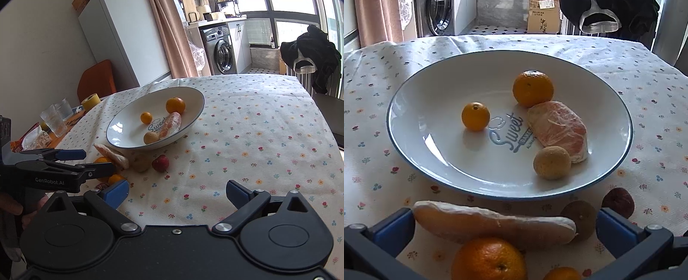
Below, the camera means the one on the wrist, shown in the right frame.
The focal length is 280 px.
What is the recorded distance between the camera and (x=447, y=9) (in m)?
1.81

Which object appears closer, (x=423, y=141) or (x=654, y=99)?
(x=423, y=141)

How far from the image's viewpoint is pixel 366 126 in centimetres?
25.2

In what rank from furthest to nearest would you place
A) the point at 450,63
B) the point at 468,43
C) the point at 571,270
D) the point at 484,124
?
1. the point at 468,43
2. the point at 450,63
3. the point at 484,124
4. the point at 571,270

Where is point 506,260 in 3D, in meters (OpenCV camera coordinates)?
(-0.004, 0.060, 0.130)

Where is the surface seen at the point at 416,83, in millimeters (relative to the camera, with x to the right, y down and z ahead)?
(-95, -55, 252)

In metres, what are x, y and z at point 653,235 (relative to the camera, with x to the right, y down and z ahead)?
(0.048, 0.033, 0.084)

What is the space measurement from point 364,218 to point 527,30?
245.9cm

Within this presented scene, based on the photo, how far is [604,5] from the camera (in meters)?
1.04

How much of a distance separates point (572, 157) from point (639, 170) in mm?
71

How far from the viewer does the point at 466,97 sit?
0.28 meters

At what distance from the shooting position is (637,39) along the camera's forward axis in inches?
42.15

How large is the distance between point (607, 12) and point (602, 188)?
1.07 meters

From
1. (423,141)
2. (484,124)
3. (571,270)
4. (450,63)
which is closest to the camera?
(571,270)

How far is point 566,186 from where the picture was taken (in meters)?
0.19

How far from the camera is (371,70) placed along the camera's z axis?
0.34 m

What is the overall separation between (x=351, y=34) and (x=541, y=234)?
1139 millimetres

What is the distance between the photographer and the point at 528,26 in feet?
7.73

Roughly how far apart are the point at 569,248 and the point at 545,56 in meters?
0.21

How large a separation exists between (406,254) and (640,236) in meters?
0.14

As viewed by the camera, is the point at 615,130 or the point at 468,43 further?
the point at 468,43

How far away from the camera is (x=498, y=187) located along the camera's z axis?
0.20 meters

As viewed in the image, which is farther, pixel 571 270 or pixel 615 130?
pixel 615 130
